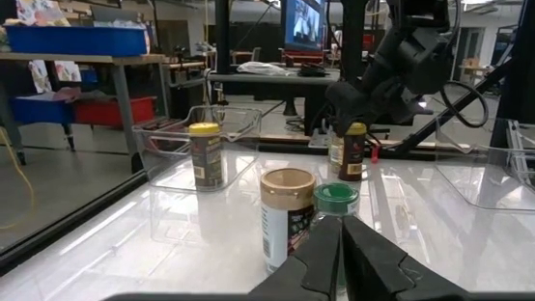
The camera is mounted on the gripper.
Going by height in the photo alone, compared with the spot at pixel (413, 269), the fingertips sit higher.
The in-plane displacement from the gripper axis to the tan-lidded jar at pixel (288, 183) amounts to 1.4 inches left and 2.5 inches down.
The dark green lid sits 7.1 inches from the gripper's fingertips.
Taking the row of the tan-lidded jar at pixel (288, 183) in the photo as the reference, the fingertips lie below it.
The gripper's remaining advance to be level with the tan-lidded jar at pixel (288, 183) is 7.9 inches.
